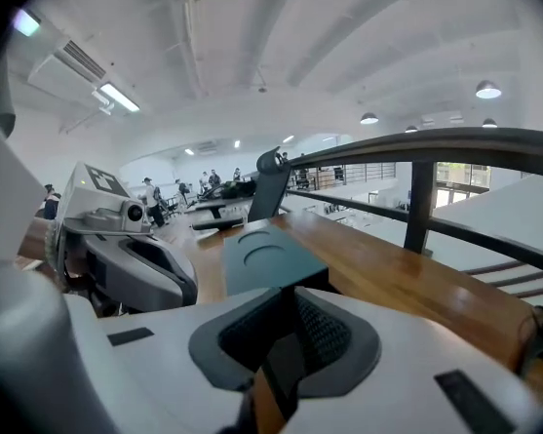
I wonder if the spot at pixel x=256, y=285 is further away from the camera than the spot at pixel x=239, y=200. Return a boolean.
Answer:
false
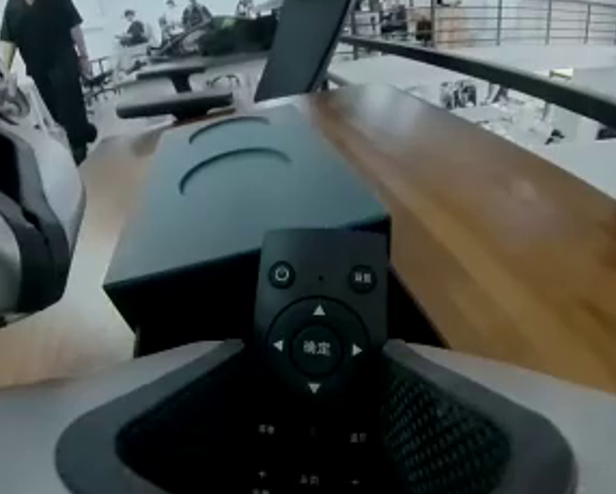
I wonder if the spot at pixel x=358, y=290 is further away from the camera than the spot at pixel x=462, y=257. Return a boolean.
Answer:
false
